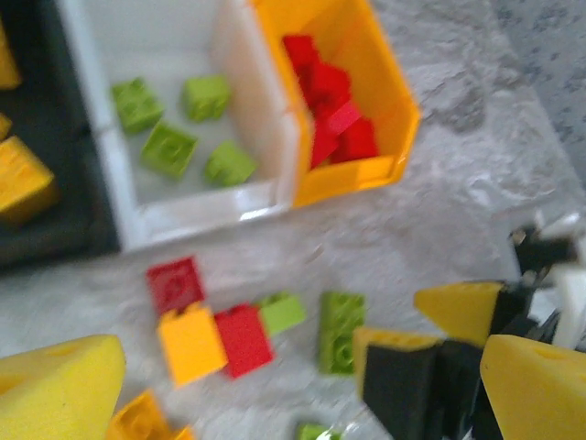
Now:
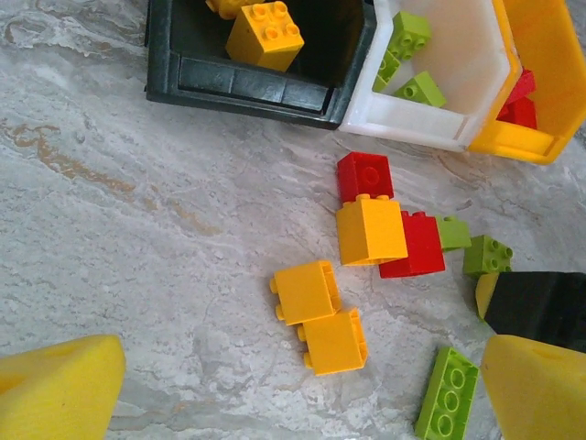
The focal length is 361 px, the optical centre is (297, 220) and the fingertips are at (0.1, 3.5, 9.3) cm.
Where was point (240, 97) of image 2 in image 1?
out of view
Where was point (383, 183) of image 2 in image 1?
[192, 288]
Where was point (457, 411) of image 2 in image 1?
out of view
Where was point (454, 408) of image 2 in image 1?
out of view
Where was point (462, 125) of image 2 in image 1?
[274, 191]
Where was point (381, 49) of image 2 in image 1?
[122, 171]
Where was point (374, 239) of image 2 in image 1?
[181, 364]
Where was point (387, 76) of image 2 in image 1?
[184, 158]
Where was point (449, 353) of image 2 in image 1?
[304, 432]
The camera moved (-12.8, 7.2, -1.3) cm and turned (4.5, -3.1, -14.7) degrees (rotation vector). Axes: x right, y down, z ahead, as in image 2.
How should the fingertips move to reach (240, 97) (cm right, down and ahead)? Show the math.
In image 1: out of view, so can't triangulate
Estimated depth: about 20.7 cm
Right of the camera = (x - centre x) * depth / focal length = (240 - 297) * 20.7 / 361 = -3.3 cm
Down from the camera = (y - centre y) * depth / focal length = (97 - 220) * 20.7 / 361 = -7.1 cm
From the fingertips = (right, down, depth) - fingertips = (-3.3, -7.1, 20.7) - (0.1, 3.5, 9.3) = (-3.4, -10.6, 11.4) cm
Would the fingertips close on that exact spot? no
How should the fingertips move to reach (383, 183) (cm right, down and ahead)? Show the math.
In image 1: (192, 288)
Lens distortion: small
With the camera's turn undone = (192, 288) rotated by (-4.5, 3.1, 14.7) degrees = (194, 290)
Parallax in x = 194 - 383 = -189 px
Pixels from centre = 194 - 297 = -103 px
Depth = (focal length * move right - pixels from centre * move ahead) / parallax = (361 * (-12.8) - (-103) * (-1.3)) / (-189) = (-4620.8 - 133.9) / (-189) = -4754.7 / (-189) = 25.2 cm
Right of the camera = (x - centre x) * depth / focal length = (383 - 297) * 25.2 / 361 = 6.0 cm
Down from the camera = (y - centre y) * depth / focal length = (183 - 220) * 25.2 / 361 = -2.6 cm
From the fingertips = (right, down, depth) - fingertips = (6.0, -2.6, 25.2) - (0.1, 3.5, 9.3) = (5.9, -6.1, 15.9) cm
Would the fingertips close on that exact spot? no
